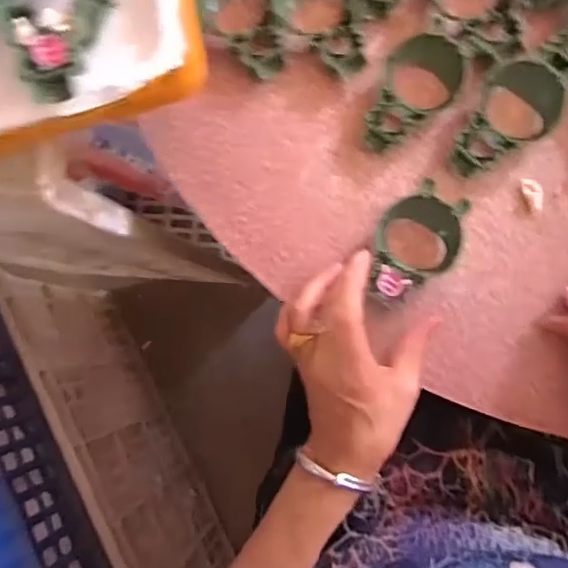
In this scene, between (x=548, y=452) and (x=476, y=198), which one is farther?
(x=548, y=452)

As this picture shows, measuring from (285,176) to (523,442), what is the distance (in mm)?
294

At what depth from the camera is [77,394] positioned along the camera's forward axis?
90.0 centimetres

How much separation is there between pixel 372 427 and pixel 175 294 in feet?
2.82

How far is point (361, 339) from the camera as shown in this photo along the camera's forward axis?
1.174 ft

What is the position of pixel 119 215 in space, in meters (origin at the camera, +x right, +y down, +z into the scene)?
(-0.133, -0.056, 0.463)

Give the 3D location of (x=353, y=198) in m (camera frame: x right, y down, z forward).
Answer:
(0.053, -0.066, 0.432)

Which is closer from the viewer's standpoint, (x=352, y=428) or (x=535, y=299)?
(x=352, y=428)

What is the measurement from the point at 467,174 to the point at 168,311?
0.88 meters

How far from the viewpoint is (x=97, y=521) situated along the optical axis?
76.1cm

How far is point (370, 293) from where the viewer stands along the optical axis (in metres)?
0.41

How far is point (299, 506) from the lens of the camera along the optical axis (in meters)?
0.40

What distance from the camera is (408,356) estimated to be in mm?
396

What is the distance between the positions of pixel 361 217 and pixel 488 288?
0.11 meters

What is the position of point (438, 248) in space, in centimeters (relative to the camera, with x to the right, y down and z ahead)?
(11.5, -2.7, 42.0)

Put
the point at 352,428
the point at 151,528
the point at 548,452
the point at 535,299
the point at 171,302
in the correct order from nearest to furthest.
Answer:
the point at 352,428 < the point at 535,299 < the point at 548,452 < the point at 151,528 < the point at 171,302

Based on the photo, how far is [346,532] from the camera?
451 millimetres

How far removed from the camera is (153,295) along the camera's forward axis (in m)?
1.20

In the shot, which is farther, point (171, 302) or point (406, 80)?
point (171, 302)

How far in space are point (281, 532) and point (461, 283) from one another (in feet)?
0.72

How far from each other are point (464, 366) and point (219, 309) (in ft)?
2.58

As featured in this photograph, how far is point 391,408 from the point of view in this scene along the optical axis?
38.5 centimetres

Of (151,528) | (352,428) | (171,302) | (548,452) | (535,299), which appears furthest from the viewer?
(171,302)
